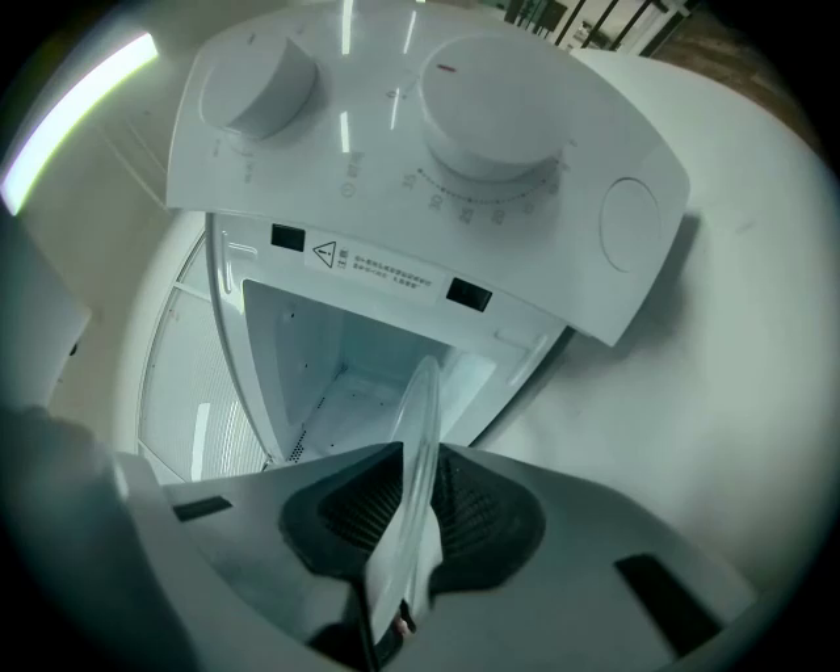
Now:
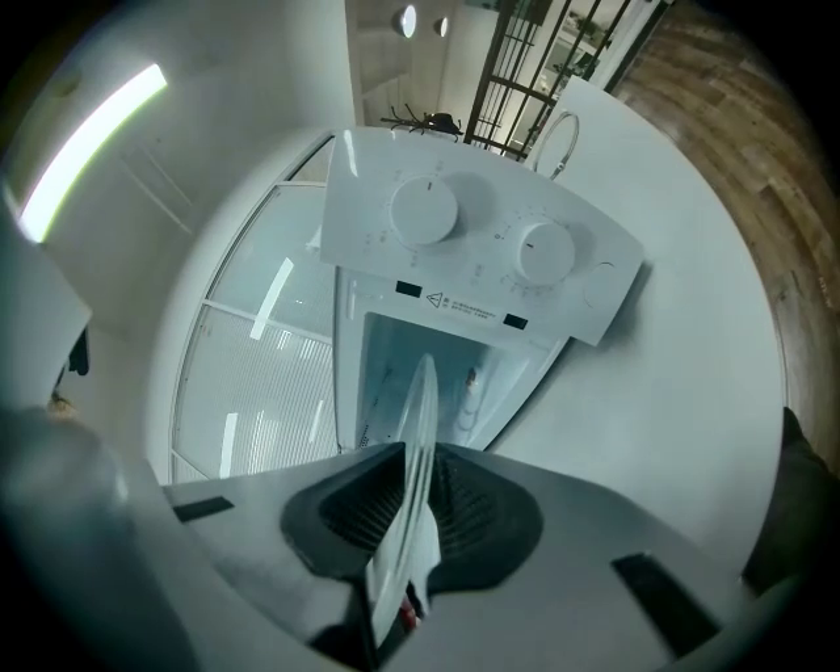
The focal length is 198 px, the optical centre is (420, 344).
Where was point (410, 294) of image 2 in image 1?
[289, 246]
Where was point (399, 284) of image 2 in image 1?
[275, 230]
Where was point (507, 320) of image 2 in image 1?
[453, 293]
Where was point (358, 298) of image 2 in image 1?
[232, 259]
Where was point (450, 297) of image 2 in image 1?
[349, 248]
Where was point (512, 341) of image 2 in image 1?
[466, 333]
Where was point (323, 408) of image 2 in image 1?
hidden
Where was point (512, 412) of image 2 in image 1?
[471, 438]
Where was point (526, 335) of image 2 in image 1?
[490, 321]
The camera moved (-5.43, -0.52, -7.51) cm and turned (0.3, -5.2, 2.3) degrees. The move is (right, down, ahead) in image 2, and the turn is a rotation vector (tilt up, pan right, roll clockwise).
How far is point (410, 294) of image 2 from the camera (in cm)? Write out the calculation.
Same point in image 1: (289, 246)
Lens distortion: too large to triangulate
Estimated depth ~ 17.1 cm
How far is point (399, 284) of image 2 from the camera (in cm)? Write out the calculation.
Same point in image 1: (275, 230)
Lens distortion: too large to triangulate
Estimated depth ~ 16.6 cm
